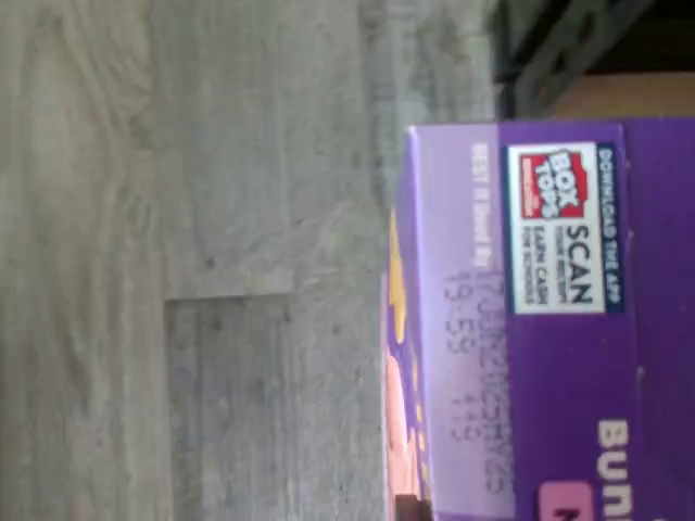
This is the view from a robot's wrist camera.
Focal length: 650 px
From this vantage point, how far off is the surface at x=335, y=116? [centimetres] about 44.0 centimetres
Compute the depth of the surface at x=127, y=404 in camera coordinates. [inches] about 16.9 inches
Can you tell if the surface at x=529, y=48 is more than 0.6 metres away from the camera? no
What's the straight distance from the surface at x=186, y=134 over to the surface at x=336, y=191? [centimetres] about 10.7 centimetres
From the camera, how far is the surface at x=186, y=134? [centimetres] about 43.8 centimetres
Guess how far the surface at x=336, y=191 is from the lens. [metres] about 0.438 metres
